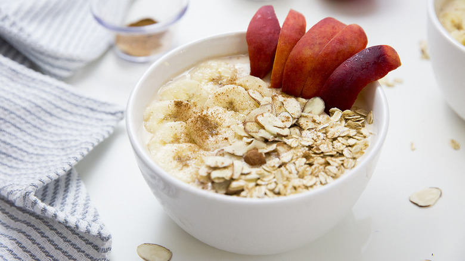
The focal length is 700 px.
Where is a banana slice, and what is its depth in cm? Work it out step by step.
Pixel: (180, 159)
Edge pixels: (152, 155), (202, 164)
Apparent size = √((202 - 152)² + (164 - 155)²) = 51 px
Real size ≈ 2.7 cm
Depth = focal length · real size / apparent size = 700 · 2.7 / 51 = 37.1 cm
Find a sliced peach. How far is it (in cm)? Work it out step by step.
Pixel: (287, 44)
Edge pixels: (272, 87), (298, 12)
Apparent size = √((298 - 272)² + (87 - 12)²) = 79 px
Real size ≈ 4.7 cm
Depth = focal length · real size / apparent size = 700 · 4.7 / 79 = 41.6 cm
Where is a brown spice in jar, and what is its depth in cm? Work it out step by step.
Pixel: (141, 40)
Edge pixels: (115, 43), (165, 39)
Apparent size = √((165 - 115)² + (43 - 39)²) = 50 px
Real size ≈ 3.8 cm
Depth = focal length · real size / apparent size = 700 · 3.8 / 50 = 53.2 cm
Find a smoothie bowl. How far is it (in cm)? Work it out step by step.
Pixel: (217, 189)
Edge pixels: (127, 116), (353, 204)
Apparent size = √((353 - 127)² + (204 - 116)²) = 243 px
Real size ≈ 12.2 cm
Depth = focal length · real size / apparent size = 700 · 12.2 / 243 = 35.1 cm
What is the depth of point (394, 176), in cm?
42.6
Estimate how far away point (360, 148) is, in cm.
36.5
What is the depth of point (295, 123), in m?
0.39
